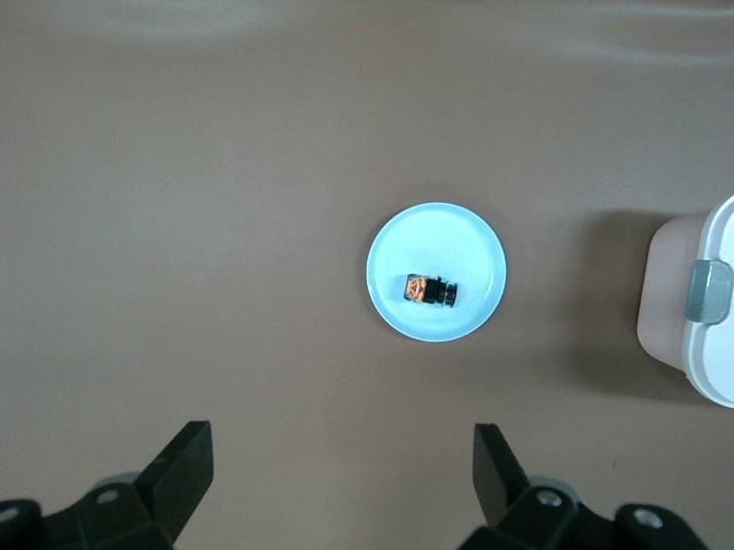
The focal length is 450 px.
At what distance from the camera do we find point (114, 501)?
0.10m

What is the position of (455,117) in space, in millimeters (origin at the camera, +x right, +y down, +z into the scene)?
(115, -220, 601)

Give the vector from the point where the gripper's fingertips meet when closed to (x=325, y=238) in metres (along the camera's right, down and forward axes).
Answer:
(-0.052, -0.118, 0.445)

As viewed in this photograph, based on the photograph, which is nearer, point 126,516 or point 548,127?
point 126,516

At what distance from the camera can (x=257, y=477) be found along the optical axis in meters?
0.63

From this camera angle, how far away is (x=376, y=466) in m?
0.62

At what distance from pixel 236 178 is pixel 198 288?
160 millimetres

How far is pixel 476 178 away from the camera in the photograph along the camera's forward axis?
1.985 ft

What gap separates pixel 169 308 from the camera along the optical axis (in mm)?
614

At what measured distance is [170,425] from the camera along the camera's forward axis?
0.62 metres

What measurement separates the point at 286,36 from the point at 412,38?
170 mm

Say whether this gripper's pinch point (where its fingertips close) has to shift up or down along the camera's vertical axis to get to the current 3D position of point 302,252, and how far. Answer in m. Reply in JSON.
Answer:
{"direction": "up", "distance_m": 0.100}

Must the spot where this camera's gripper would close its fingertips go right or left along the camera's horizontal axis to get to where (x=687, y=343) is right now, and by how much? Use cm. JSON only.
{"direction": "right", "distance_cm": 34.6}

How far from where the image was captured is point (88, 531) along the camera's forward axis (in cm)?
9.3

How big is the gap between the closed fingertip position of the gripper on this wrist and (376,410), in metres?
0.47

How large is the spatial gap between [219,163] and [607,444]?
2.190 ft

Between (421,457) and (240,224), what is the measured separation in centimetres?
41.2

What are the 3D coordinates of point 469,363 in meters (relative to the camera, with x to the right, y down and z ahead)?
(0.137, 0.117, 0.618)

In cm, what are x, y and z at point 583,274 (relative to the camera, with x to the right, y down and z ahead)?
(29.3, -0.8, 61.1)

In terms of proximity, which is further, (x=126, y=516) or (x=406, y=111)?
(x=406, y=111)

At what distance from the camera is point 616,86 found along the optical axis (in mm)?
599

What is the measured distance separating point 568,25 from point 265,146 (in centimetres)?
44.0

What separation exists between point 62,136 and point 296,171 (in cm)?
32.5

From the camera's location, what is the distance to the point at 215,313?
61.5cm
